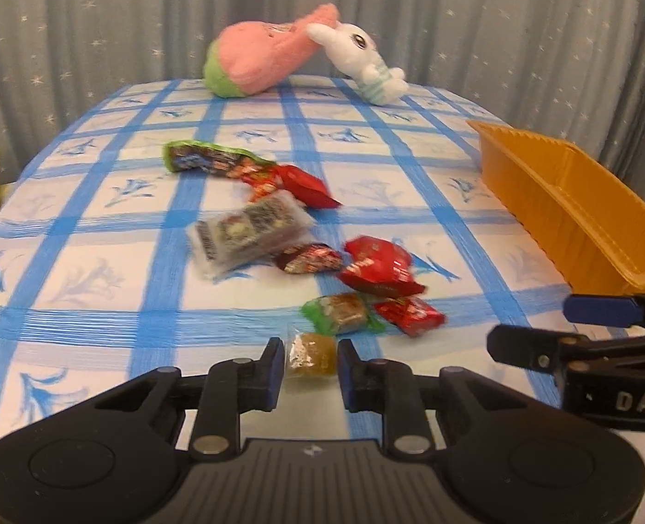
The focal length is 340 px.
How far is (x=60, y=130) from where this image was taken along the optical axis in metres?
0.640

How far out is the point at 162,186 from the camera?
293mm

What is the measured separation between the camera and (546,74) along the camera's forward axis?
2.670ft

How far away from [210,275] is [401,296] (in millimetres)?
120

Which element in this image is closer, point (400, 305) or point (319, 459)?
point (319, 459)

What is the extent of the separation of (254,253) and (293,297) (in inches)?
1.54

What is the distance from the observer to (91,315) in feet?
0.590

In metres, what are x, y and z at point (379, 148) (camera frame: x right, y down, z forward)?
(0.068, -0.136, 0.393)

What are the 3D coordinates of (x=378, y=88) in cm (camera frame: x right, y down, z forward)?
(9.3, -27.9, 50.2)

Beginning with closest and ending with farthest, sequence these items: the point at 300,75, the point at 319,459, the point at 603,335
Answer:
the point at 319,459 → the point at 603,335 → the point at 300,75

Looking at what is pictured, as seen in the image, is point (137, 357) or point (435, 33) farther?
point (435, 33)

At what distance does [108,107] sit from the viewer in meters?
0.473

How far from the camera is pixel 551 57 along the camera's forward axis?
76.9 centimetres

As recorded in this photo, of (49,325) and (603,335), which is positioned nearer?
(49,325)

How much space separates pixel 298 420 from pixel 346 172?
25.5 centimetres

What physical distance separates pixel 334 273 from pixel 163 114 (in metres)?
0.390

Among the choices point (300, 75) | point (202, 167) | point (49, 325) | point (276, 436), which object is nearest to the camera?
point (276, 436)

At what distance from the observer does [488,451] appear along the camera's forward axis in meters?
0.054

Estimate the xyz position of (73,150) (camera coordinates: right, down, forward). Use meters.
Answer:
(-0.318, -0.144, 0.340)

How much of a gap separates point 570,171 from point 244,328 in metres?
0.470

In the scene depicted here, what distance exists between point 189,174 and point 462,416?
31.7cm

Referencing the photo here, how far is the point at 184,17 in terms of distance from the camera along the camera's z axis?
570mm

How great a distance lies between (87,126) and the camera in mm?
401
